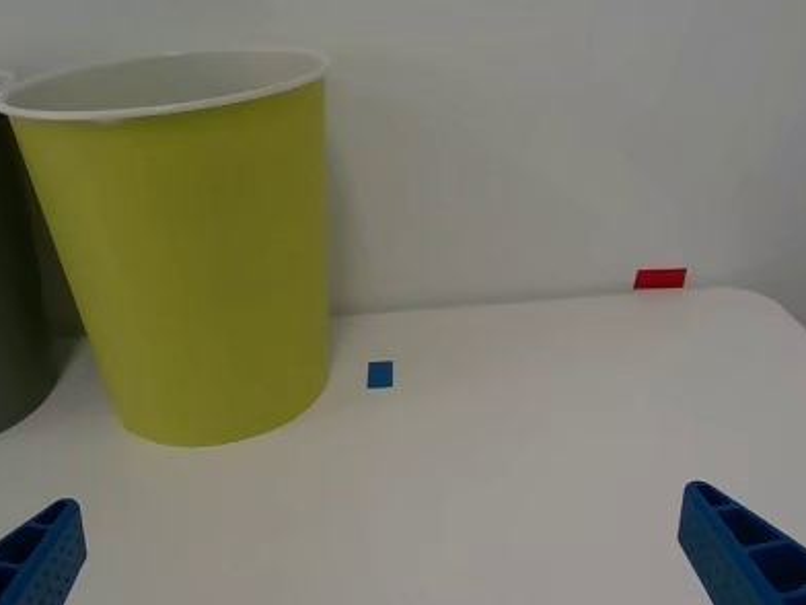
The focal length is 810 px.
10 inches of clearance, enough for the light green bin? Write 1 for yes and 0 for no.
1
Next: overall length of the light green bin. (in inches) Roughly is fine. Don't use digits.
Eleven inches
